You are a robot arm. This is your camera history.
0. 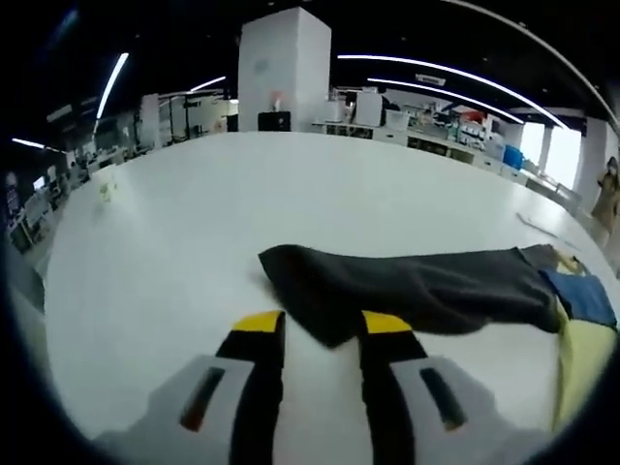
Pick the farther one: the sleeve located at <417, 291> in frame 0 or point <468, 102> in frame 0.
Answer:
point <468, 102> in frame 0
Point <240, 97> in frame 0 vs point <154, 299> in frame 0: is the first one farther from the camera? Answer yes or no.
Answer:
Yes
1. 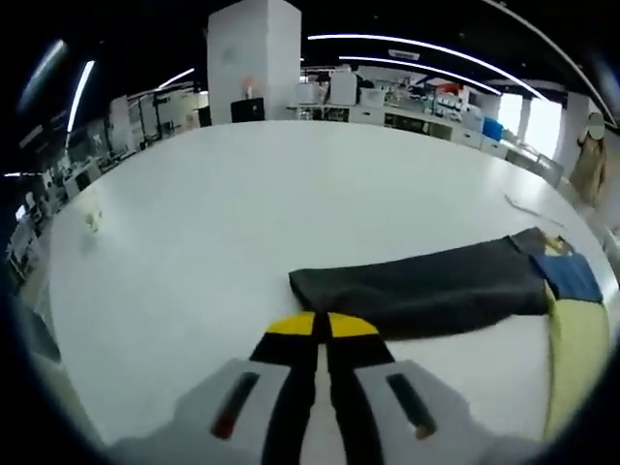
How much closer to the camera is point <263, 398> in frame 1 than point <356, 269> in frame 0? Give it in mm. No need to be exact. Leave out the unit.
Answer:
113
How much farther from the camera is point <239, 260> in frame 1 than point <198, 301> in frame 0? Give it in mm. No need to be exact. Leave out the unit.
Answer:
69
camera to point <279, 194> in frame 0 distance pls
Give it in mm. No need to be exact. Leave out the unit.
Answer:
314
